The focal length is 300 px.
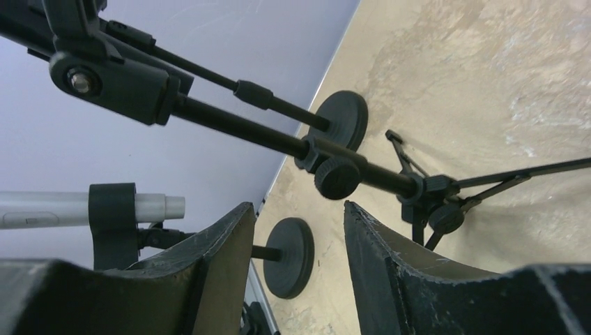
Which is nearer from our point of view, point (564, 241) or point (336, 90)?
point (564, 241)

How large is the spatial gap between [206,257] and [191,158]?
1.604 ft

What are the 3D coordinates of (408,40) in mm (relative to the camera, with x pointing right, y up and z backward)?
(124, 152, -348)

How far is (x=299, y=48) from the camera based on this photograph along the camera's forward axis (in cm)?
51.9

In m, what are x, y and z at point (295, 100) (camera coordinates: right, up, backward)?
(-0.011, 0.130, -0.553)

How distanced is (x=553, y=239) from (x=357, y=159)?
14.0 cm

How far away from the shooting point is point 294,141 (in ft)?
0.51

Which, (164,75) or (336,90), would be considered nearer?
(164,75)

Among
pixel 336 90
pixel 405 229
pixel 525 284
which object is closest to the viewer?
pixel 525 284

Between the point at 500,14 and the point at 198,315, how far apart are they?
32.2 cm

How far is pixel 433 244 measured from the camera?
218mm

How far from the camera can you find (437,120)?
0.935 ft

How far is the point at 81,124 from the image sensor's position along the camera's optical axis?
1.482ft

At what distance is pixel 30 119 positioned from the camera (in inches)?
16.75

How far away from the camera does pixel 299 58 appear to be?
20.72 inches

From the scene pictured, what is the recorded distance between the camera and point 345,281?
0.33 m

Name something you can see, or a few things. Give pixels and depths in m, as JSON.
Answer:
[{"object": "black clip", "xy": [111, 209], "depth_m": 0.292}]

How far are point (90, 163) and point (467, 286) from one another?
564mm
